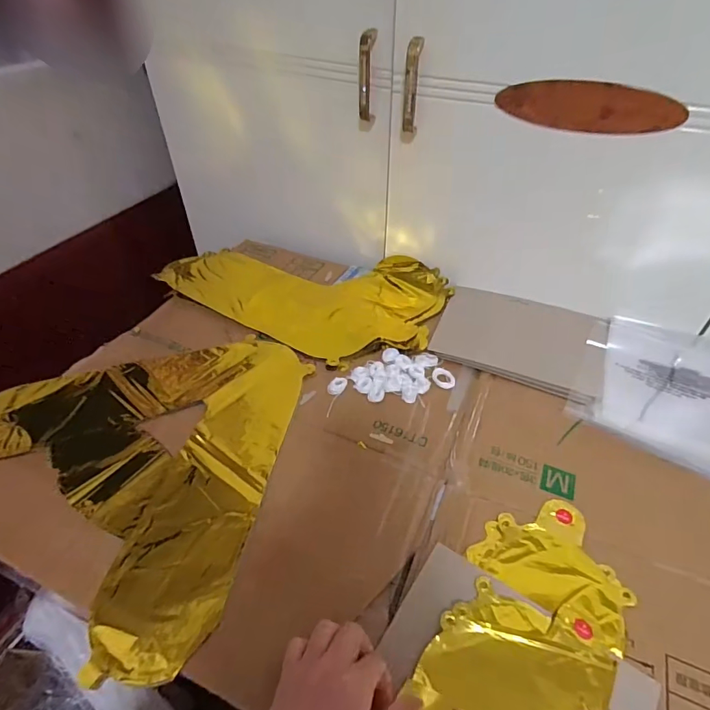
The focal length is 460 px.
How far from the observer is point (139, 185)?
1.105m

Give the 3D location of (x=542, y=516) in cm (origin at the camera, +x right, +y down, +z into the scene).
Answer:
(18.3, 15.8, 44.6)

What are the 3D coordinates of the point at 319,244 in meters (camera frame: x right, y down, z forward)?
(-0.064, -0.200, 0.829)

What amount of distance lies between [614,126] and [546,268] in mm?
207

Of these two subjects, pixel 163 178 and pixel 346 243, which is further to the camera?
pixel 163 178

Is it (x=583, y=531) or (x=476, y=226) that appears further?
(x=476, y=226)

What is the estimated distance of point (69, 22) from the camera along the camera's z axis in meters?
0.941

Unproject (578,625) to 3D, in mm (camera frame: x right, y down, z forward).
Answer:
(184, 223, 374)

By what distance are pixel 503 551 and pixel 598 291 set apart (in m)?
0.425

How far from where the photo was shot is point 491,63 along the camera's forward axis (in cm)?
66.2

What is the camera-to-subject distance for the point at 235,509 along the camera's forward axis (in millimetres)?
446

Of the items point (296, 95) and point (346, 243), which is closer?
point (296, 95)

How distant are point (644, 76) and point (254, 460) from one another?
27.16 inches

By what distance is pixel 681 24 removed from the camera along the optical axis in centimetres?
55.1

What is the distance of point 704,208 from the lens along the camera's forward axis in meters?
0.548

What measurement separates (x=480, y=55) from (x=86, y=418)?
0.714 metres

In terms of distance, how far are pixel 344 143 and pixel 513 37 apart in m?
0.275

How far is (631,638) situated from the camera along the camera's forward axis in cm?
37.2

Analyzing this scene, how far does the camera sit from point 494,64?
0.662 meters

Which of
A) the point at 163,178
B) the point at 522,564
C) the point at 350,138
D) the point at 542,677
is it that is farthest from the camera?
the point at 163,178

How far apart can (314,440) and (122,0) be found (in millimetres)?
1030

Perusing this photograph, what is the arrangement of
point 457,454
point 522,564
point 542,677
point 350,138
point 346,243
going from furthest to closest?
point 346,243, point 350,138, point 457,454, point 522,564, point 542,677

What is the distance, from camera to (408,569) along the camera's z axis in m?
0.412
